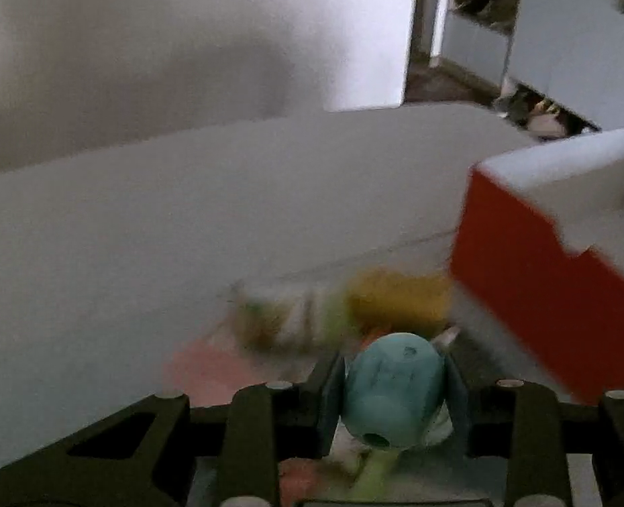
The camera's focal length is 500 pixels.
Range to the point at column 506, row 39?
Answer:
235.4 centimetres
If I'm looking through this camera, how far away is the point at column 353, row 286?
Answer:
35.4 centimetres
How far is the box at column 547, row 264 from where the picture was taken?
Answer:
30.5 centimetres
Quick one: the point at column 504, row 324 or the point at column 9, row 35, which is farther out from the camera?
Answer:
The point at column 9, row 35
